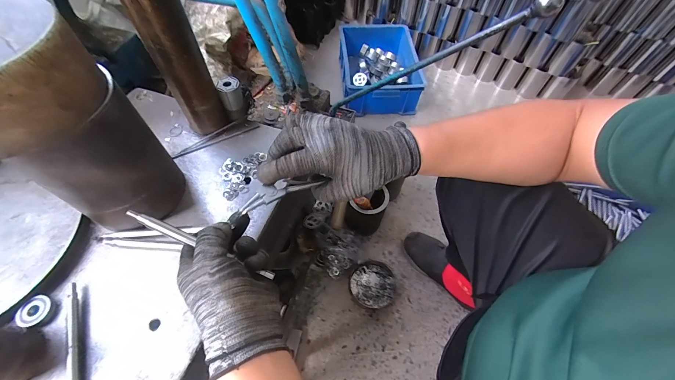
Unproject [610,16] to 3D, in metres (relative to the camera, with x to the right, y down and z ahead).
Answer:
(0.978, -0.621, 1.048)

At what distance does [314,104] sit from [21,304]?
1.875 feet

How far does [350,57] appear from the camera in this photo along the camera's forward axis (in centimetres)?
133.6

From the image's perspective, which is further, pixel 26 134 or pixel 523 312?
pixel 523 312

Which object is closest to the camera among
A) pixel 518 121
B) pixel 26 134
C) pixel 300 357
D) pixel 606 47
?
pixel 26 134

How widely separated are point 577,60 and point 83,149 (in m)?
1.459

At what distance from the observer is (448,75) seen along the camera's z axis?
4.255 ft

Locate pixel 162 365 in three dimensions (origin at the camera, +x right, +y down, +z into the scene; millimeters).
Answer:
(-199, 200, 333)

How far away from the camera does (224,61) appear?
26.55 inches

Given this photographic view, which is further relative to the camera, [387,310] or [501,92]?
[501,92]

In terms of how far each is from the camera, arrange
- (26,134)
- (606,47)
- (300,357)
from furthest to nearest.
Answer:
(606,47)
(300,357)
(26,134)

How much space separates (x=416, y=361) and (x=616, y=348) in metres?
0.589

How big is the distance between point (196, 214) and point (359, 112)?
2.844 feet

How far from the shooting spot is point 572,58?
1.080 m

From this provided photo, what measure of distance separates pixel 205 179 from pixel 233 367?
0.312 metres

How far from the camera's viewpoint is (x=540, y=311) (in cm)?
30.4

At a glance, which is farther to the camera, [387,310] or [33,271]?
[387,310]

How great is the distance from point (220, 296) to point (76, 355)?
0.762 ft

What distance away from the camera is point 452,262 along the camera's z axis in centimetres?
71.0

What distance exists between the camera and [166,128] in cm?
52.5

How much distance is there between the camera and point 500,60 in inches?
47.32

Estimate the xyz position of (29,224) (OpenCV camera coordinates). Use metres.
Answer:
(-0.420, 0.047, 0.400)

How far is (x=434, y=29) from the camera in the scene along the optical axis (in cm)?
134.6
